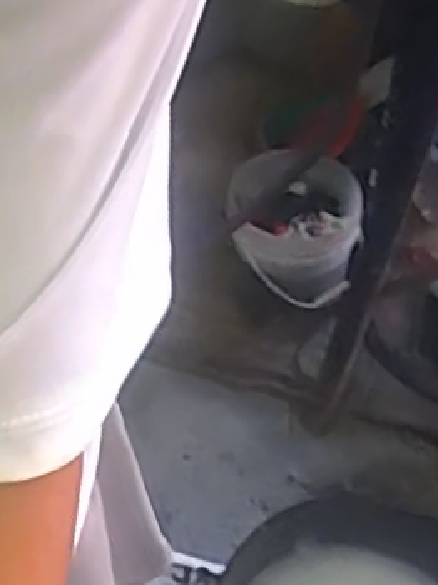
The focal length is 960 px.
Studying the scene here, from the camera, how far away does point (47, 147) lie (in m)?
0.22

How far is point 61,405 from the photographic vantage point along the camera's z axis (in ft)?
0.84

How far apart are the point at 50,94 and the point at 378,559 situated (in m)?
0.85

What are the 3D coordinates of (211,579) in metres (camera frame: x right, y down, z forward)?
(-0.010, 0.388, 1.276)

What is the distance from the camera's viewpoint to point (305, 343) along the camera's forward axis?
85.78 inches

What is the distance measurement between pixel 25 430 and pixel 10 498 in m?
0.02

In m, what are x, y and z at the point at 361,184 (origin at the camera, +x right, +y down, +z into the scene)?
(0.319, -0.239, 2.138)

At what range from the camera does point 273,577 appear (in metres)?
0.98

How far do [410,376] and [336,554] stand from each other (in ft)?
4.16

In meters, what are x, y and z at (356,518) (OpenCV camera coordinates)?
(0.146, 0.240, 0.999)

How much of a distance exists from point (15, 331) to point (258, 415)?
1.98m

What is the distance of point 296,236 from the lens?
2.22m

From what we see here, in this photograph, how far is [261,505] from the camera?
203.4cm

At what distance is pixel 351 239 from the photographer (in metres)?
2.11

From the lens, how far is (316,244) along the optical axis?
216.1 centimetres

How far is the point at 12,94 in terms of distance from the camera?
210mm

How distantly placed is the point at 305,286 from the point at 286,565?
4.108 ft

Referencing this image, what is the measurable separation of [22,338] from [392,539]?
2.692ft
